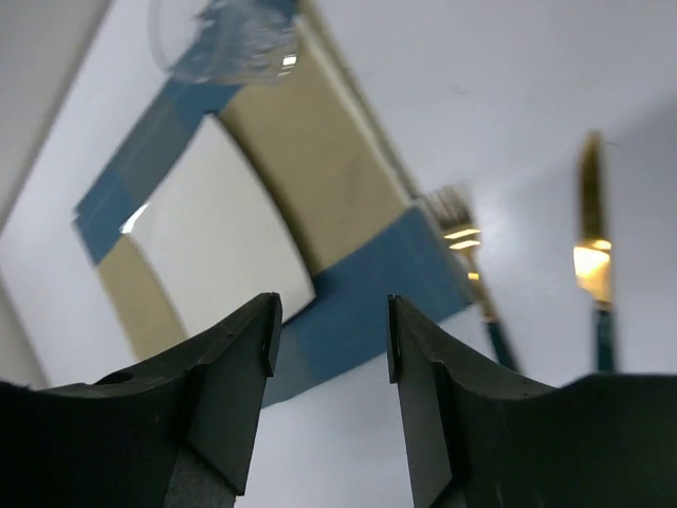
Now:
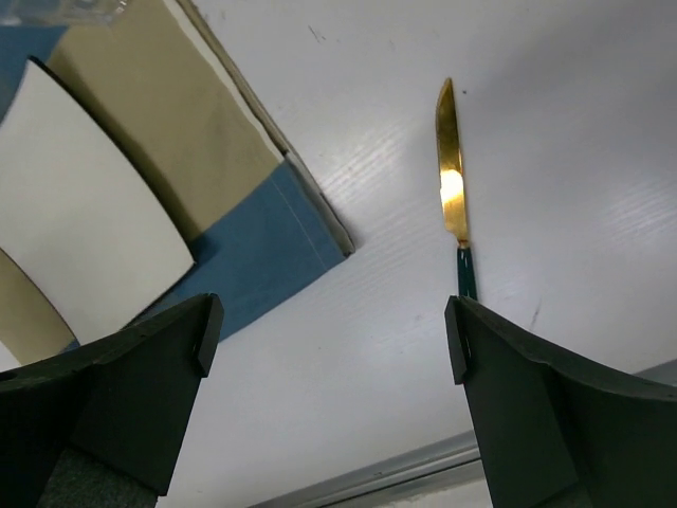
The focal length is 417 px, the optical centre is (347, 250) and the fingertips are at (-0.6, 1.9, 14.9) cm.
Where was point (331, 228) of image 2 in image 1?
[454, 275]
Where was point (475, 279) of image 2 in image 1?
[616, 346]
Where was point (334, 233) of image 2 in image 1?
[457, 281]
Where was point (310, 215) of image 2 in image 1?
[434, 260]
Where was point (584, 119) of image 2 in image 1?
out of view
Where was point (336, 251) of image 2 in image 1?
[457, 299]
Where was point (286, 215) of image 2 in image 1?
[408, 259]
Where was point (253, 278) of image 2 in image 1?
[368, 319]
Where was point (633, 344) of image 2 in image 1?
out of view
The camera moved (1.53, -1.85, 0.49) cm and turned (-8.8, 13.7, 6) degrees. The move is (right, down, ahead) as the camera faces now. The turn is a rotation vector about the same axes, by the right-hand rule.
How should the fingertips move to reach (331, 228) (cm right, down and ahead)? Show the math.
In image 1: (454, 275)
Lens distortion: small
With the camera's turn undone = (454, 275) rotated by (8.8, -13.7, -6) degrees = (351, 205)
Disparity in y = 205 − 228 = -23 px
Pixels from centre = 205 − 250 = -45 px
Depth = (focal length × move down − pixels from centre × move ahead) / disparity = (417 × (-1.85) − (-45) × 0.49) / (-23) = (-771.45 − (-22.05)) / (-23) = -749.4 / (-23) = 32.6 cm
Right of the camera = (x − centre x) × depth / focal length = (331 − 347) × 32.6 / 417 = -1.3 cm
Down from the camera = (y − centre y) × depth / focal length = (228 − 250) × 32.6 / 417 = -1.7 cm
Offset = (right, down, depth) − fingertips = (-1.3, -1.7, 32.6) − (-0.6, 1.9, 14.9) = (-0.7, -3.6, 17.7) cm
Between the fingers? no
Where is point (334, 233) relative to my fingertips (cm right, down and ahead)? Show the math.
In image 1: (457, 281)
Lens distortion: small
With the camera's turn undone = (457, 281) rotated by (8.8, -13.7, -6) degrees = (354, 210)
Disparity in y = 210 − 233 = -23 px
Pixels from centre = 210 − 250 = -40 px
Depth = (focal length × move down − pixels from centre × move ahead) / disparity = (417 × (-1.85) − (-40) × 0.49) / (-23) = (-771.45 − (-19.6)) / (-23) = -751.85 / (-23) = 32.7 cm
Right of the camera = (x − centre x) × depth / focal length = (334 − 347) × 32.7 / 417 = -1.0 cm
Down from the camera = (y − centre y) × depth / focal length = (233 − 250) × 32.7 / 417 = -1.3 cm
Offset = (right, down, depth) − fingertips = (-1.0, -1.3, 32.7) − (-0.6, 1.9, 14.9) = (-0.4, -3.2, 17.8) cm
Between the fingers? no
